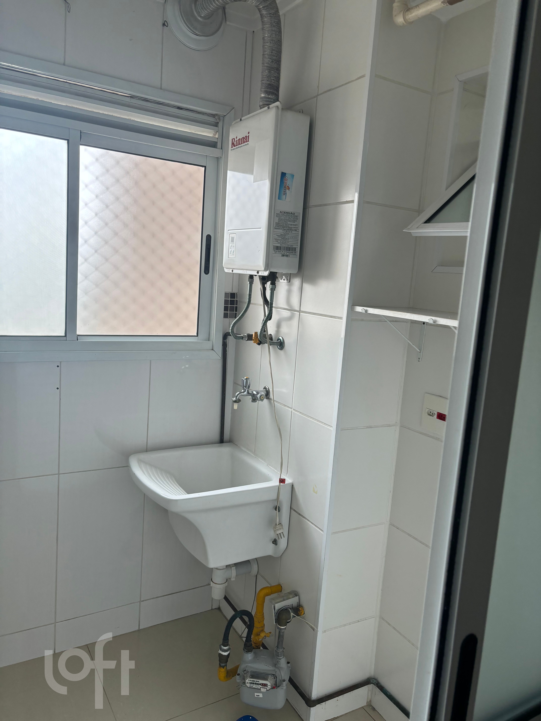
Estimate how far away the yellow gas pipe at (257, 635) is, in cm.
195.6
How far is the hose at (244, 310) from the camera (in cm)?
198.9
